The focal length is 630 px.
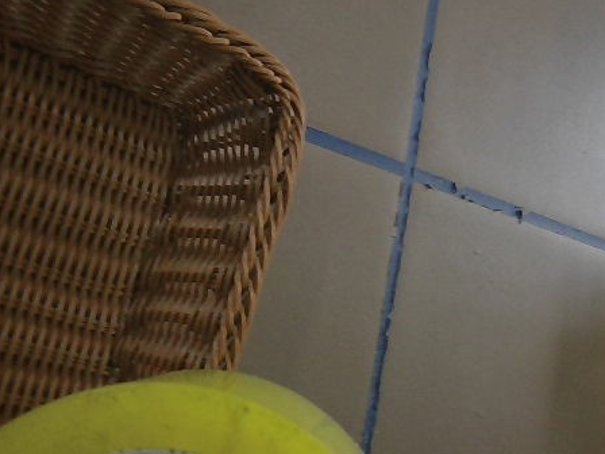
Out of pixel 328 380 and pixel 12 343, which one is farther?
pixel 328 380

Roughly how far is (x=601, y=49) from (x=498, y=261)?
27.3 centimetres

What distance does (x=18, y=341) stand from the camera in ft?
1.021

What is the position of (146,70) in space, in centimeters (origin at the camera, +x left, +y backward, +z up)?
(8.0, -33.1, 8.0)

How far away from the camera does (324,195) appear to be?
437 mm

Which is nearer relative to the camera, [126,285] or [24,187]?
[24,187]

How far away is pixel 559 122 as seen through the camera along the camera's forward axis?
0.607m

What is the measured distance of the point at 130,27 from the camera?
304mm

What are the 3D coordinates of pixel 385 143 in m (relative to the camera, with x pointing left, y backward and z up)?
(-0.062, -0.470, 0.062)

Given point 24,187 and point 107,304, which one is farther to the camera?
point 107,304

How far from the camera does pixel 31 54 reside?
315 millimetres

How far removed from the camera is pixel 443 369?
1.684 feet

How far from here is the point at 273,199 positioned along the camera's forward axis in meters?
0.319

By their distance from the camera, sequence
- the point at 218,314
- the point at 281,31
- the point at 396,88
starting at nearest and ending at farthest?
1. the point at 218,314
2. the point at 281,31
3. the point at 396,88

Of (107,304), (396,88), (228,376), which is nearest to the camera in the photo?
(228,376)

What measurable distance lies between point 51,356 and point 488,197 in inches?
14.82

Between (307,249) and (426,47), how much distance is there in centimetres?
19.2

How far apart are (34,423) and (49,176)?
8.51 inches

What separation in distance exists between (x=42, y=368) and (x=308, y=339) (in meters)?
0.176

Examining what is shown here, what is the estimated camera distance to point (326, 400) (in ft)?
1.443

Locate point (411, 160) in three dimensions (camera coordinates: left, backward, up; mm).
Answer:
(-85, -487, 52)

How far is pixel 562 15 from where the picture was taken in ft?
1.988

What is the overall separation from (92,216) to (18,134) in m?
0.052
